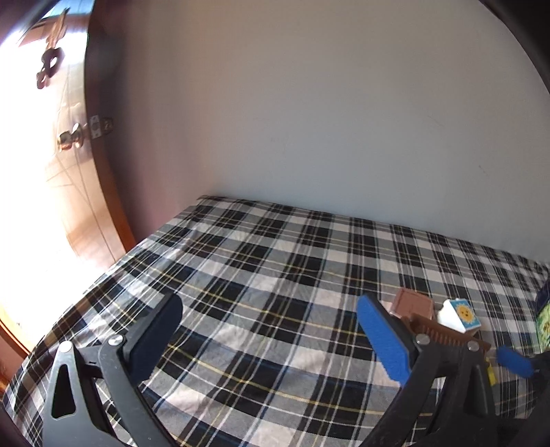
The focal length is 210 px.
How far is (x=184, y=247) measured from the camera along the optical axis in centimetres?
27.2

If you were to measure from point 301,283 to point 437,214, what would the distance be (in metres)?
0.265

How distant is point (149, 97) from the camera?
1.142 feet

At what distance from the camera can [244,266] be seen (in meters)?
0.238

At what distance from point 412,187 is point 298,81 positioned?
23.8 centimetres

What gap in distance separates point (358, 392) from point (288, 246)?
19.1cm

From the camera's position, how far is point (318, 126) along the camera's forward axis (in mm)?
281

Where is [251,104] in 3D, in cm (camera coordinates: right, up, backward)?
(-2.9, 21.7, -29.7)

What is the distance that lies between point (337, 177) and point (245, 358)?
28.1 centimetres

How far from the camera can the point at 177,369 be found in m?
0.132

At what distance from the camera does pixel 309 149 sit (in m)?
0.305

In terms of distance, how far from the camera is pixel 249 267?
0.773 ft

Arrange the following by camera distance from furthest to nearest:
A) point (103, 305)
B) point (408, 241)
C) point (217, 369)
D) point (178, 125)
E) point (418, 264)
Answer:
point (178, 125)
point (408, 241)
point (418, 264)
point (103, 305)
point (217, 369)

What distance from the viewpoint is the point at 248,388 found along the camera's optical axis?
0.123m

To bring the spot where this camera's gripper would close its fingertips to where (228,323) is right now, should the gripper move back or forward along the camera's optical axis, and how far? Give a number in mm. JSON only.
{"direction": "forward", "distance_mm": 43}

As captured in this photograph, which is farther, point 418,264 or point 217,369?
point 418,264

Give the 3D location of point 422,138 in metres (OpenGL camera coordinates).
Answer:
(0.225, 0.142, -0.222)

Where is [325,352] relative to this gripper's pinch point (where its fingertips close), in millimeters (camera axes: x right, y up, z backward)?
(45, -59, -15)

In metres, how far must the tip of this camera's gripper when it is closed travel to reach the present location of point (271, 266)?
0.105

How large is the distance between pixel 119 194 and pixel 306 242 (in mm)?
642

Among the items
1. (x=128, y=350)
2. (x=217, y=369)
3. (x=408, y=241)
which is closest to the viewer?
(x=128, y=350)

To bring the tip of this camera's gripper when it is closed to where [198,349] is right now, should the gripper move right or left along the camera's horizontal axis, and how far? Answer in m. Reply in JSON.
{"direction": "left", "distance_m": 0.058}

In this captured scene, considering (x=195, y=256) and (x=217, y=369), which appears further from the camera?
(x=195, y=256)

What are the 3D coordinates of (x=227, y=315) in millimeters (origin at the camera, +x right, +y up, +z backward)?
(-38, -73, -181)

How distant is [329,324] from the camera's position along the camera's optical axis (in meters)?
0.169

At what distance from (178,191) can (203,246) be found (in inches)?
10.02

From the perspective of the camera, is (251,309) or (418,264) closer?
(251,309)
